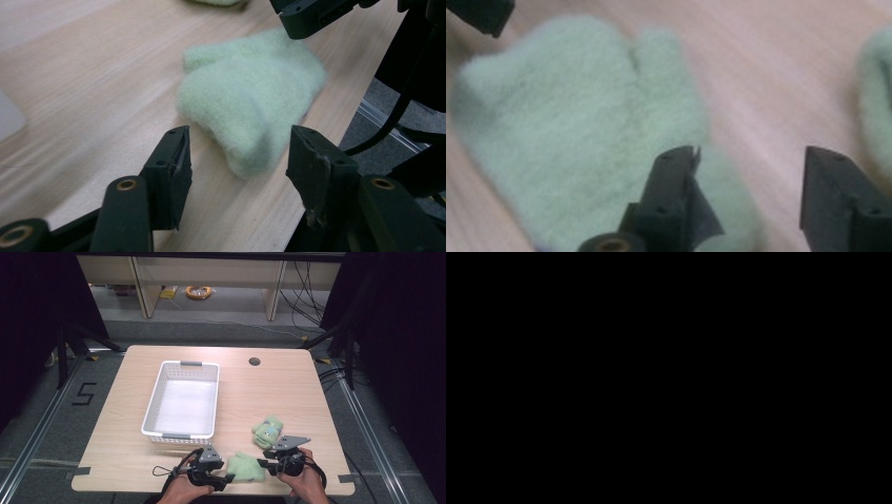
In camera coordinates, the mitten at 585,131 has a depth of 125 mm.
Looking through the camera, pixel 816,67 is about 158 mm away.
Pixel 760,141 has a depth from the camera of 147 mm.
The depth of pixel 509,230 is 150 mm.
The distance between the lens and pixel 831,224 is 76 mm.
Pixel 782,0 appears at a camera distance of 177 mm.
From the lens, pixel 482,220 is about 154 mm away.
